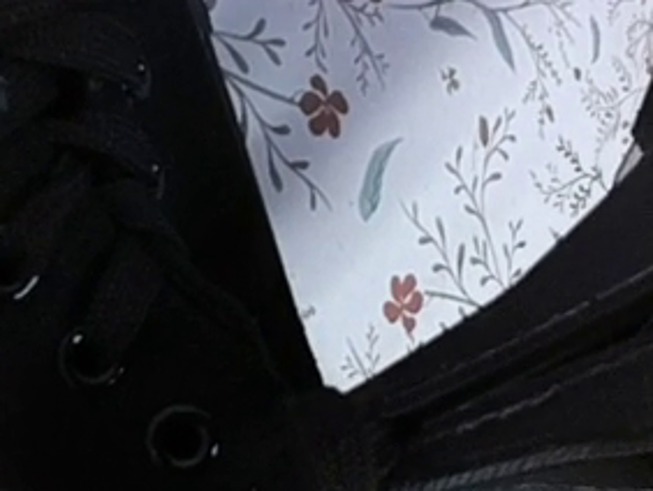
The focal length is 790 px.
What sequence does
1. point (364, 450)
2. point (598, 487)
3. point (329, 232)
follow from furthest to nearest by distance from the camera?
1. point (329, 232)
2. point (598, 487)
3. point (364, 450)

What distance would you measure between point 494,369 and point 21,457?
0.06 m

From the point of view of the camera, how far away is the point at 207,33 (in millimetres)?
141

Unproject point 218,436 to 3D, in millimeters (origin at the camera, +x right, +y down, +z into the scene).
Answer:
(-14, 26, 103)

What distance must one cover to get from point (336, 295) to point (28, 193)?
125mm

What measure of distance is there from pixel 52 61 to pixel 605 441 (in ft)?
0.29

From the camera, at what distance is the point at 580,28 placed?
36.1cm

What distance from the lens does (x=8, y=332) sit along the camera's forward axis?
94mm

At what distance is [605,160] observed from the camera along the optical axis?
0.37m

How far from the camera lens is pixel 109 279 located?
10.1 centimetres

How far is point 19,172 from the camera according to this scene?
9.5cm

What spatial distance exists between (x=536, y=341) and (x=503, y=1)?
22.8 centimetres

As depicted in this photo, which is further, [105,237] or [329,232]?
[329,232]

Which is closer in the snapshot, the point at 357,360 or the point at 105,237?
the point at 105,237

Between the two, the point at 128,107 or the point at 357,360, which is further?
the point at 357,360

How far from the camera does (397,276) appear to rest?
233 millimetres

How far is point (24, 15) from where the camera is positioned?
0.10 m

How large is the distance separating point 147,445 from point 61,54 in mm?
53

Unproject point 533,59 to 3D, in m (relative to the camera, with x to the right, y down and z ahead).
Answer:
(0.087, -0.077, 0.317)

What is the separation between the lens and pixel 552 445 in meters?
0.10

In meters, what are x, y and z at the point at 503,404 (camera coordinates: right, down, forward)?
(0.024, 0.022, 0.104)

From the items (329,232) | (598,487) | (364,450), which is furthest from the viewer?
(329,232)
